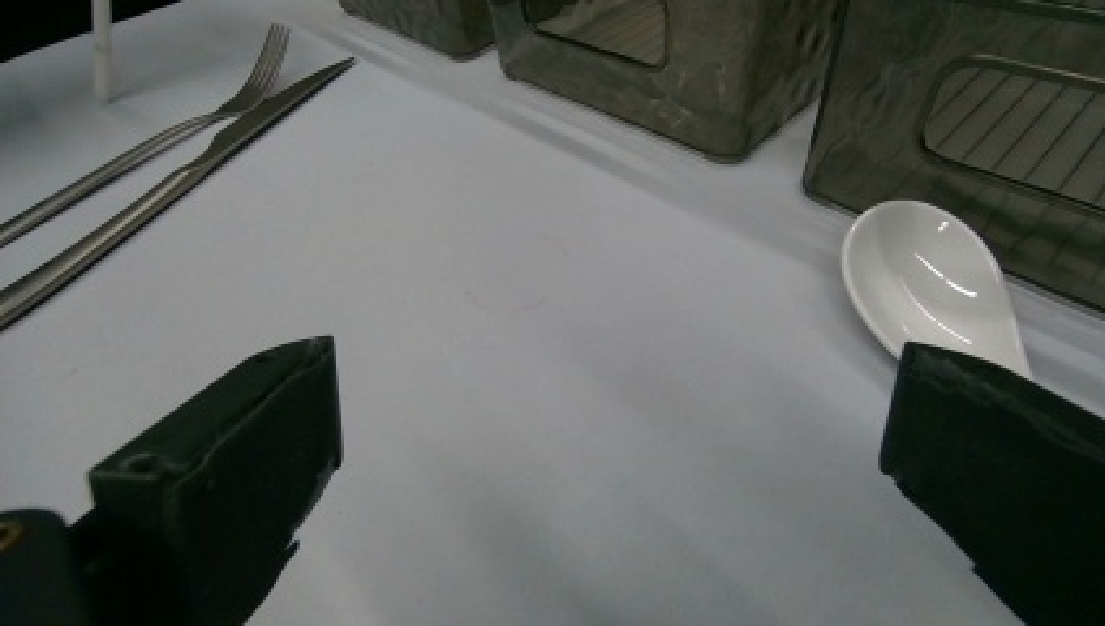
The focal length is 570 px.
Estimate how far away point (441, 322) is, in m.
0.195
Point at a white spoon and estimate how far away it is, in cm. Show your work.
Location: (923, 272)
Opposite edges: (864, 318), (1001, 276)
Apparent size = sqrt((1001 - 864)^2 + (318 - 276)^2) = 143 px
Actual size: about 4.0 cm
Depth = focal length * actual size / apparent size = 570 * 4.0 / 143 = 15.9 cm
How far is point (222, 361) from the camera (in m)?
0.197
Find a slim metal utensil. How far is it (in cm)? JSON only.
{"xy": [131, 220], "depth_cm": 25.4}
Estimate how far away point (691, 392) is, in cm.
16.3
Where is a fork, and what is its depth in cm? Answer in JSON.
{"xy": [254, 89], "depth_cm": 32.8}
